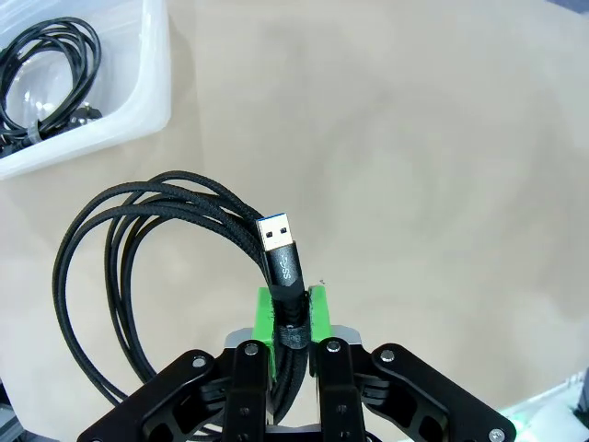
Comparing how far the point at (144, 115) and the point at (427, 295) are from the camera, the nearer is the point at (144, 115).
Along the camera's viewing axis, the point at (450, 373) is 34.9 cm out.
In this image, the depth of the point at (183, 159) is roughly 32.5 cm.
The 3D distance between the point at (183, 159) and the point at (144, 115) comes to 10.0 cm.
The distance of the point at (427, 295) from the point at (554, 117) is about 30.4 cm.
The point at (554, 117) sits 33.4 cm from the camera.
